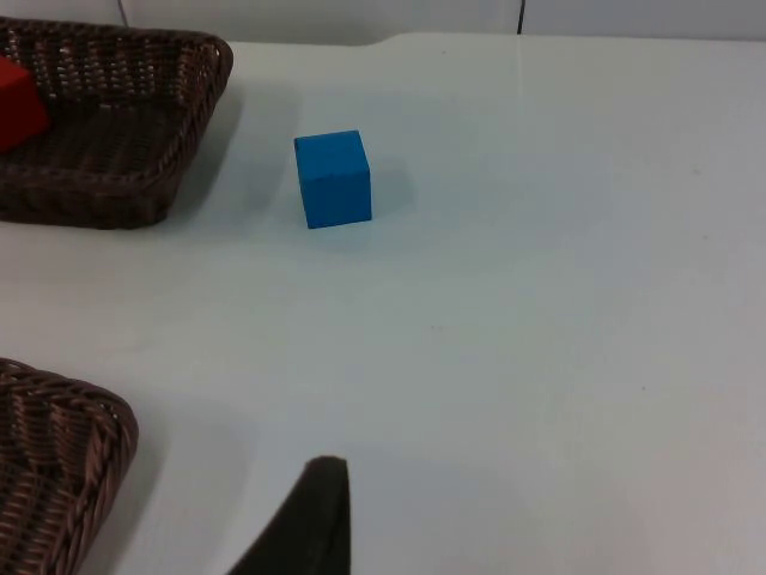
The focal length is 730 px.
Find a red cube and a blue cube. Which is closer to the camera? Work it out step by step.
Red cube: pixel (22, 110), depth ≈ 57.3 cm
Blue cube: pixel (333, 168), depth ≈ 51.6 cm
Depths: 51.6 < 57.3
Answer: blue cube
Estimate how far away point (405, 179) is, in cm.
58.5
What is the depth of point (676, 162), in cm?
59.3
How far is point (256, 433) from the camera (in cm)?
43.6
